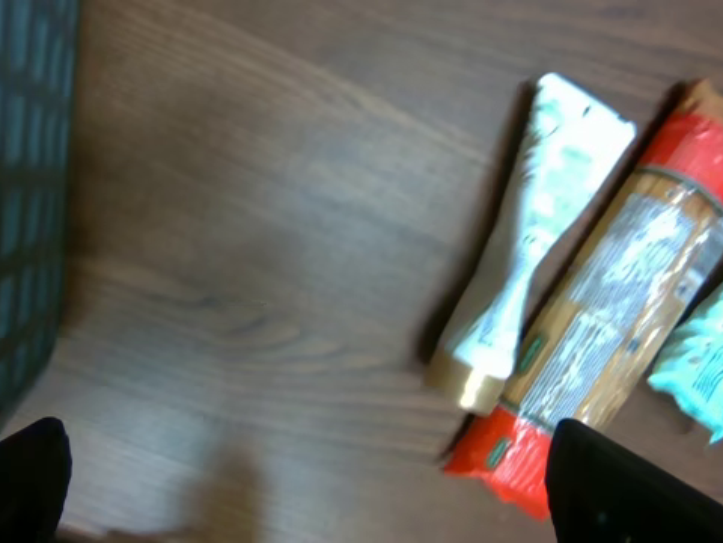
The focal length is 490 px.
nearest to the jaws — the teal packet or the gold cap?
The gold cap.

